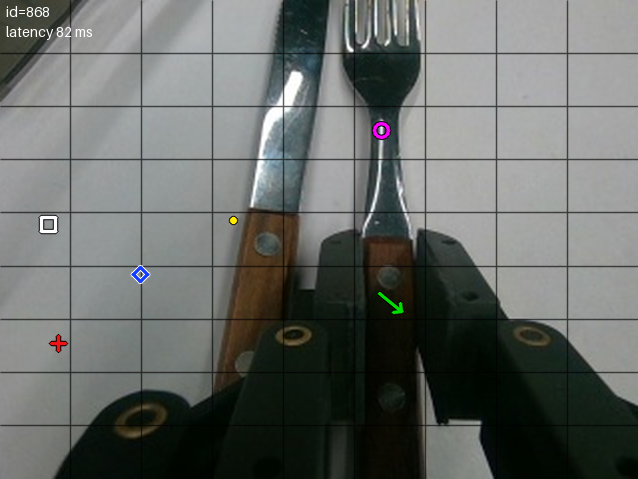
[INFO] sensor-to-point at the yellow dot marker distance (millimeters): 115
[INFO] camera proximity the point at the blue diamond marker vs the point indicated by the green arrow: point indicated by the green arrow
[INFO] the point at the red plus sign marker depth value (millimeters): 104
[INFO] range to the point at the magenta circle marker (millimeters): 121
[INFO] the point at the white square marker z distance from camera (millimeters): 113
